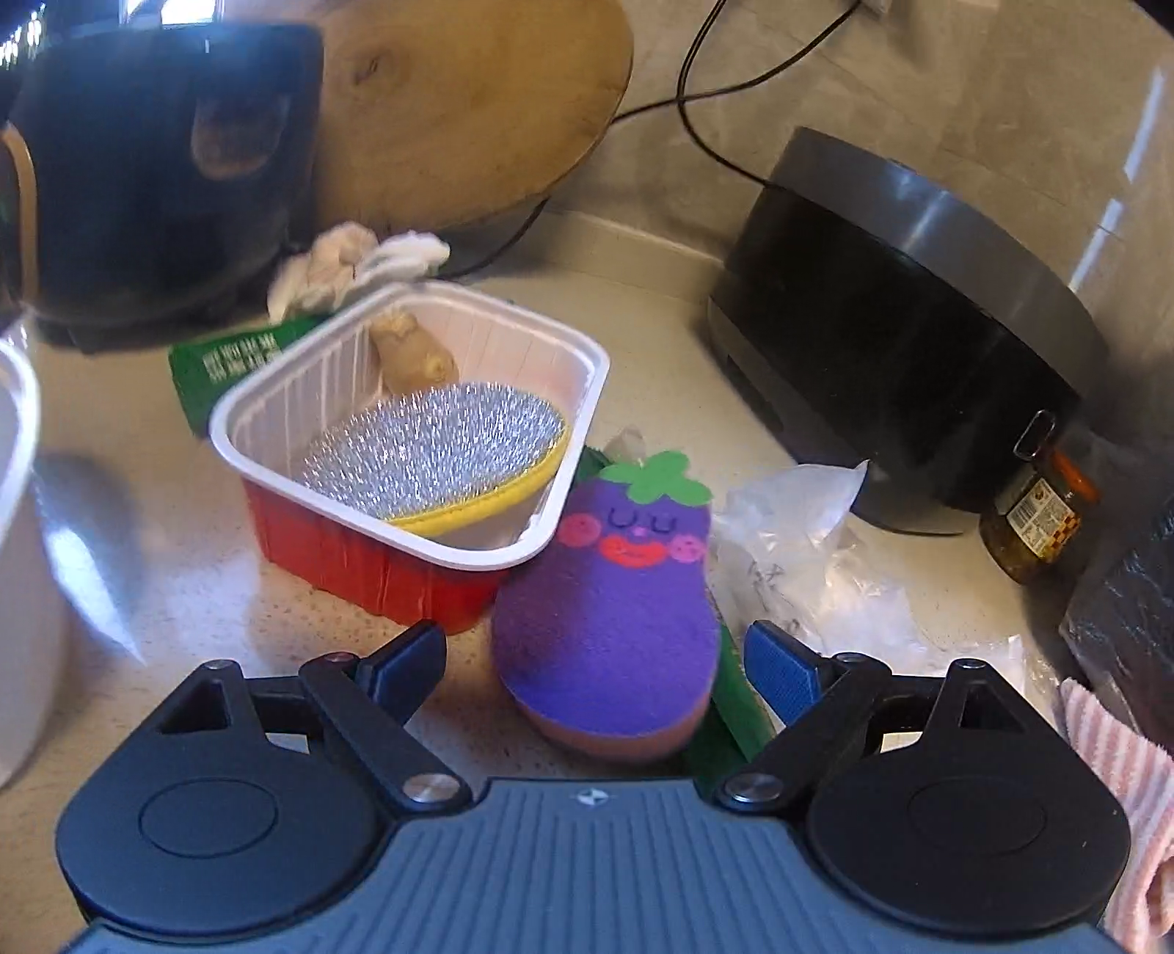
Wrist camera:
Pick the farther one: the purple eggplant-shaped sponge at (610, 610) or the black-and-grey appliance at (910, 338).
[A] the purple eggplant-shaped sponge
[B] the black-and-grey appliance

[B]

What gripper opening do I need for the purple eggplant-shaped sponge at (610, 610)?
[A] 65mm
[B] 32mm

[A]

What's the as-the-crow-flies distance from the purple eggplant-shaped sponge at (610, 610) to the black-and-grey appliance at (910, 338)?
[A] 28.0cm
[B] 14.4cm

[A]

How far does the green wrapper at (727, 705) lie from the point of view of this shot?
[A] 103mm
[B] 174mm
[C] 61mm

[B]

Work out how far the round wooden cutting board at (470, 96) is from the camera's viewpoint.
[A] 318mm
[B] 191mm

[A]

